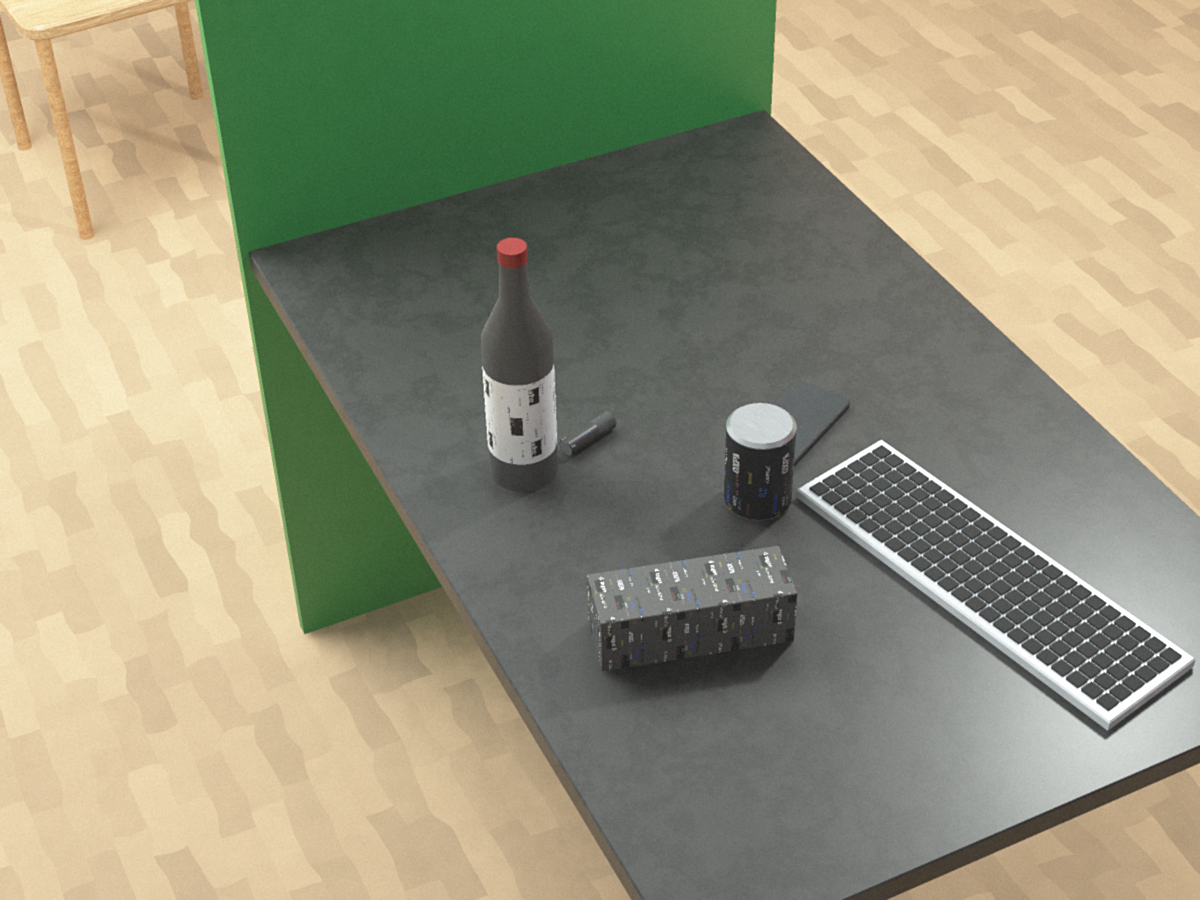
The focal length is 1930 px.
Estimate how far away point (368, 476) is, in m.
2.808
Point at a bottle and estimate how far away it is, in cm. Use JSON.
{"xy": [519, 380], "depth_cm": 202.5}
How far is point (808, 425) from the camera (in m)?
2.192
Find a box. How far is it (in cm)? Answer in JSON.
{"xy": [691, 608], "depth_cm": 189.3}
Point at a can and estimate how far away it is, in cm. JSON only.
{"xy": [759, 461], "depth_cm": 202.6}
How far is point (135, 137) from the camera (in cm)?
403.0
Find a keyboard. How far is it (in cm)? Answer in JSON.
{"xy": [998, 584], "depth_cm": 198.4}
